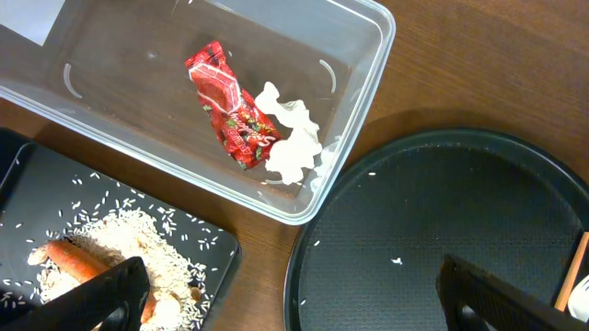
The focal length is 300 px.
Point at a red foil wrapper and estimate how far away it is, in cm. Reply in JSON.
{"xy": [230, 108], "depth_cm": 31.1}
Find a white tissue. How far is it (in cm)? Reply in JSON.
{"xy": [294, 142], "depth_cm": 29.1}
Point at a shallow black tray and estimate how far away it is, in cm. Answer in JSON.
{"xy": [216, 248], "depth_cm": 31.3}
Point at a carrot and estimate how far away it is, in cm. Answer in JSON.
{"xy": [79, 260], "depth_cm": 29.0}
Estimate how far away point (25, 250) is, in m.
0.304
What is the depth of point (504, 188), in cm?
32.8
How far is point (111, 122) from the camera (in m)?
0.310
